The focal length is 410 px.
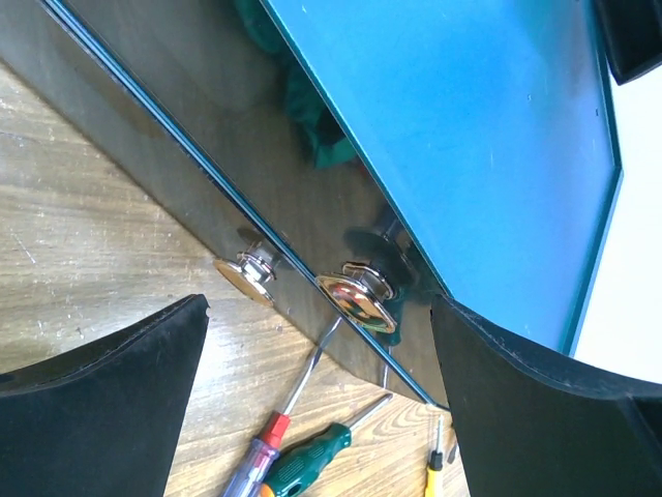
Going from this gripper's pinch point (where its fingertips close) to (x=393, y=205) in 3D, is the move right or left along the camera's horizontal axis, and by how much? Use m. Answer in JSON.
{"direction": "right", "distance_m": 0.024}

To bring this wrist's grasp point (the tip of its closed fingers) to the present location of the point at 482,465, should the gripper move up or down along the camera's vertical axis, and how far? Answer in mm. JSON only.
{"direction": "down", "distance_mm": 34}

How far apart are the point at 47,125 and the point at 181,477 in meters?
0.21

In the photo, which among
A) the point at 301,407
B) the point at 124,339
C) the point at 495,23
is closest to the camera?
the point at 124,339

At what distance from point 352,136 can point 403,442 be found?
15.62 inches

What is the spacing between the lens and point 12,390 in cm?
6.6

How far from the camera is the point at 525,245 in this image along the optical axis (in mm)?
197

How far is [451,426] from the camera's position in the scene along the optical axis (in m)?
0.49

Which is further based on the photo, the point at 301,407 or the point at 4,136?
the point at 301,407

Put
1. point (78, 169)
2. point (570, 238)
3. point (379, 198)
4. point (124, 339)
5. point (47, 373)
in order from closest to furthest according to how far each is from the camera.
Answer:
point (47, 373), point (124, 339), point (379, 198), point (78, 169), point (570, 238)

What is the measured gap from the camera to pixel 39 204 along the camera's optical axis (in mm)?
189

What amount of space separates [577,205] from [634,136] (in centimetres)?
52.9

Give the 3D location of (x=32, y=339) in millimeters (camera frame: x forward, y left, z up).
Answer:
(191, 144, -41)

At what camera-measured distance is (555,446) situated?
0.07 meters

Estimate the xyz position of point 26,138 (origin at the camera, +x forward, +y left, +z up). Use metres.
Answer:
(0.184, 0.141, 0.053)

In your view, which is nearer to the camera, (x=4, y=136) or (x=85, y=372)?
(x=85, y=372)

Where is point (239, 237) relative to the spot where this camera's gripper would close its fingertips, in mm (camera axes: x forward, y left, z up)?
(57, 42, 27)

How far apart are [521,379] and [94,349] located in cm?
9.4

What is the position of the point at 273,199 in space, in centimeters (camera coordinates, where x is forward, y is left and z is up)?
(16.0, 2.4, 2.1)

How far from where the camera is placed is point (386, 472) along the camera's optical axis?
0.41m

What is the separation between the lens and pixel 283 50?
96 mm

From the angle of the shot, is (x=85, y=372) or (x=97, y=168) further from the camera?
(x=97, y=168)

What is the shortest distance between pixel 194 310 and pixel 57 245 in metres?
0.11

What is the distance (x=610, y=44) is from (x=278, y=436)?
0.31m

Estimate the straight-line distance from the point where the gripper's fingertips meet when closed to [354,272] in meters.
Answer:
0.03

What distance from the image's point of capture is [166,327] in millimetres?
115

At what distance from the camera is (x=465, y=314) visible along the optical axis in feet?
0.39
